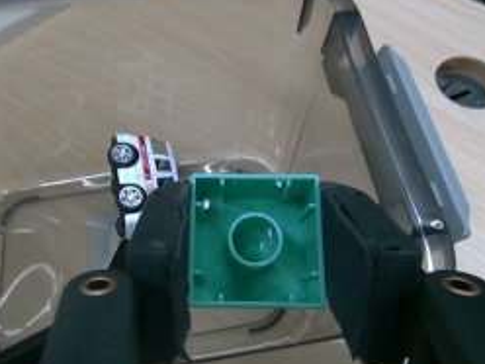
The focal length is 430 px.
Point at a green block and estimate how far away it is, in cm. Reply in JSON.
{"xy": [263, 222], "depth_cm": 9.6}
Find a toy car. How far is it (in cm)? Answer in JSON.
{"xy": [139, 155], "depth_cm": 24.6}
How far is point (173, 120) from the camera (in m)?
0.266
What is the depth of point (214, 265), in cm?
9.7
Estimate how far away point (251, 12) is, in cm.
19.4
